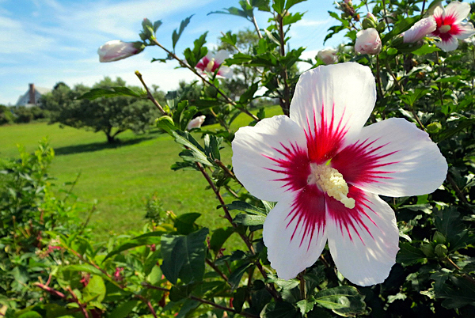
Is the pink hibiscus flower located at (335, 175) nearer to the camera than the green leaf located at (139, 241), or the other way round?
A) the green leaf
B) the pink hibiscus flower
B) the pink hibiscus flower
I'm wondering whether the hibiscus petal located at (393, 160) is less wide than 70 millimeters.
A) No
B) Yes
B) Yes
Does the pink hibiscus flower located at (335, 175) have a width larger than 150 millimeters?
A) No
B) Yes
A) No
For this image, determine the depth of the hibiscus petal located at (393, 160).
A) 334 millimeters
B) 563 millimeters
C) 948 millimeters
D) 198 millimeters
D) 198 millimeters
